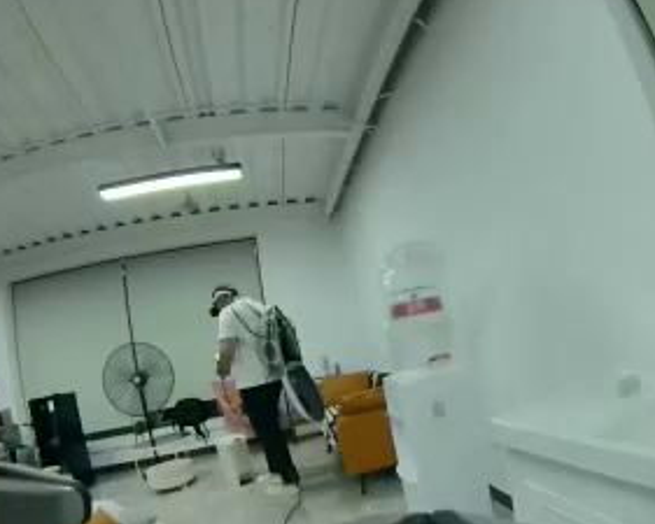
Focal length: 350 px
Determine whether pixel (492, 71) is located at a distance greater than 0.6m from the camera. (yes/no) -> Yes.
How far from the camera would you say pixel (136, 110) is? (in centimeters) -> Around 266.1cm.
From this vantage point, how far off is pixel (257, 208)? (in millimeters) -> Around 4688mm.
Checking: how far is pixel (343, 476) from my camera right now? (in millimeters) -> Around 2354mm.
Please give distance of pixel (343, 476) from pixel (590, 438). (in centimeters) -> Around 239.1cm.
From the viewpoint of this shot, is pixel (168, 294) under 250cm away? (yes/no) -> No.
